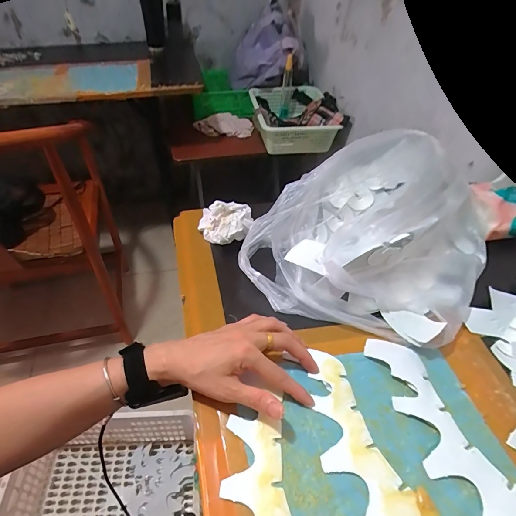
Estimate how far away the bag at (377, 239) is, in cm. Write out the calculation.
Edges: (238, 253), (486, 253)
Physical size ≈ 32.9 cm
Size in pixels = 486 − 238 = 248 px
Focal length ≈ 330 px
Distance from the camera = focal length × physical size / size in pixels = 330 × 32.9 / 248 = 43.8 cm
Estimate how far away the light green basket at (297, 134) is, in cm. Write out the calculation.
Edges: (255, 126), (343, 126)
Physical size ≈ 32.1 cm
Size in pixels = 343 − 255 = 88 px
Distance from the camera = focal length × physical size / size in pixels = 330 × 32.1 / 88 = 120.4 cm
